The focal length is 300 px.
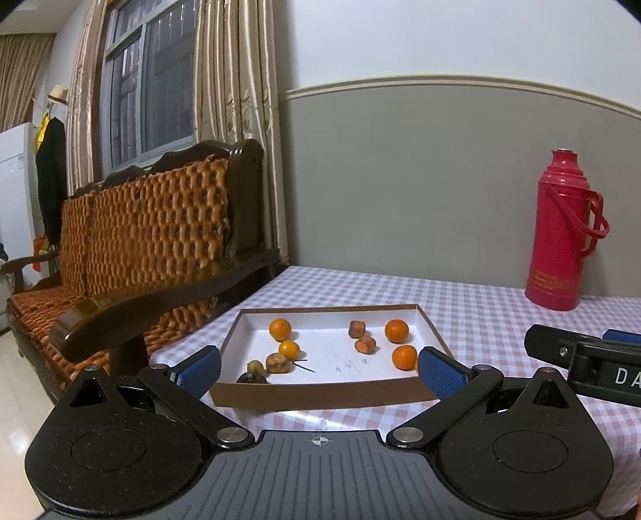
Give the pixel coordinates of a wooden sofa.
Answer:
(140, 248)

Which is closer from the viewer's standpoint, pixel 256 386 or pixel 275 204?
pixel 256 386

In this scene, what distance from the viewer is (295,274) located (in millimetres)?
857

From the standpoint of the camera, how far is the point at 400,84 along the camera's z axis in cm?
66.7

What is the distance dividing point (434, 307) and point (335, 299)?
22.1 centimetres

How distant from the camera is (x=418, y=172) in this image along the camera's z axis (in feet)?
2.39

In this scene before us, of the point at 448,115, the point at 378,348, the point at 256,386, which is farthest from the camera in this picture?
the point at 448,115

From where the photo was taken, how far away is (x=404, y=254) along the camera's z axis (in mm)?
814

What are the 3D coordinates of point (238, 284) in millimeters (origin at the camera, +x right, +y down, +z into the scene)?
(-217, 21, 773)

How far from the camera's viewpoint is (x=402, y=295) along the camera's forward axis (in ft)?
2.25

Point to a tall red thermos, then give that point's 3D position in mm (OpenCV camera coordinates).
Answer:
(561, 232), at (527, -95, 492)

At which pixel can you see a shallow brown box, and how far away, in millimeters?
(321, 394), 345 millimeters

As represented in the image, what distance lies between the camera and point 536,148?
567 millimetres

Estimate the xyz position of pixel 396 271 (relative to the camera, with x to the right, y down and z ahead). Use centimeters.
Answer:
(21.7, -1.4, 83.7)

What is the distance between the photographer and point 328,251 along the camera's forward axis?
911 mm

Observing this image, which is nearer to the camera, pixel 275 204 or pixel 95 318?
pixel 95 318

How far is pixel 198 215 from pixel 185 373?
0.81 m

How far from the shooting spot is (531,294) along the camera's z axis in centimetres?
59.6

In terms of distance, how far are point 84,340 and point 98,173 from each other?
1686 millimetres

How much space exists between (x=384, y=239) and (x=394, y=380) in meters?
0.55
